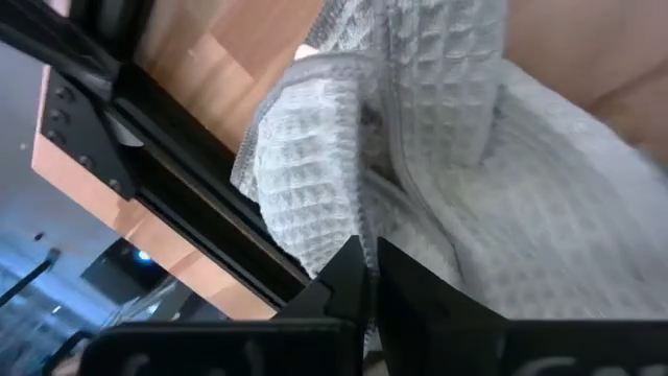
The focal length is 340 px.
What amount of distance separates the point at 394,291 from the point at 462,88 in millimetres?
71

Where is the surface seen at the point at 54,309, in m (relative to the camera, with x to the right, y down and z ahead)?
(-2.628, 1.098, 3.113)

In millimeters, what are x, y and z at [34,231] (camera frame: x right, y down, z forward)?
(-2550, 334, 2823)

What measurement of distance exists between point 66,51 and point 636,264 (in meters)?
0.237

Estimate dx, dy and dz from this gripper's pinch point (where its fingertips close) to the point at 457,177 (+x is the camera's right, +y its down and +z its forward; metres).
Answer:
(0.035, -0.025, 0.017)

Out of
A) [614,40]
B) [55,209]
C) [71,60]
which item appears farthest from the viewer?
[55,209]

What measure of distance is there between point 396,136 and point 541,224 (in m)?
0.059

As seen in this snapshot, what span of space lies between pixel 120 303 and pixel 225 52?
1936mm

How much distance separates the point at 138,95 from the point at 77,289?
3975 millimetres

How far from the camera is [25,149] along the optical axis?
2.038m

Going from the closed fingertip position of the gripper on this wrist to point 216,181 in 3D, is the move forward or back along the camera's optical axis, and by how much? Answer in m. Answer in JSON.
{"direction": "forward", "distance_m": 0.071}

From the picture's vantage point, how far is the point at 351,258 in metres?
0.086

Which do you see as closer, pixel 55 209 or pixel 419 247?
pixel 419 247

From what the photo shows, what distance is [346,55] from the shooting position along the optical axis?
11.4cm

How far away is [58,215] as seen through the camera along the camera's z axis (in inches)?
96.19

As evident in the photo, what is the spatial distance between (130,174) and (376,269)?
0.586 feet

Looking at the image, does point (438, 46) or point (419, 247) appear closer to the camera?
point (438, 46)

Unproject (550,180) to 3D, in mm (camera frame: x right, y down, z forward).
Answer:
(72, -4, 114)

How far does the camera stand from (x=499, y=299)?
0.404ft

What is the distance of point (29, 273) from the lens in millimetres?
3150

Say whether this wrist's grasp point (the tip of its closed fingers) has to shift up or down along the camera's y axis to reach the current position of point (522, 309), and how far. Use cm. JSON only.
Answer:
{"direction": "down", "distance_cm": 2.4}

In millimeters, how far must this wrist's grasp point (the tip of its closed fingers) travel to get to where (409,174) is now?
35

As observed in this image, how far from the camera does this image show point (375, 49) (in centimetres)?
11.0

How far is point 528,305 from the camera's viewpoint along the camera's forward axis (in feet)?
0.396

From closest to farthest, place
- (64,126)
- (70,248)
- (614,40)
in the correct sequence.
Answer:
1. (614,40)
2. (64,126)
3. (70,248)

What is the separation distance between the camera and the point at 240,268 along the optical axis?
0.230 m

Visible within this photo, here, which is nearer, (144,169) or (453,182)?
(453,182)
